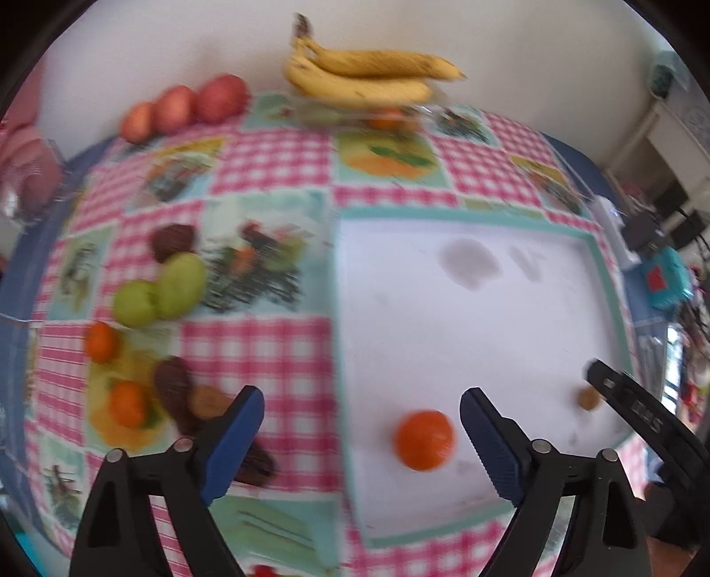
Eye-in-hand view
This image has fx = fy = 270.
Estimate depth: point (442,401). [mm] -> 180 mm
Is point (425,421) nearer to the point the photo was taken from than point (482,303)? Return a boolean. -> True
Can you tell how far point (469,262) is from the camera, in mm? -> 221 mm
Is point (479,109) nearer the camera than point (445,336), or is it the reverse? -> Point (445,336)
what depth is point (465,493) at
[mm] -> 158 mm
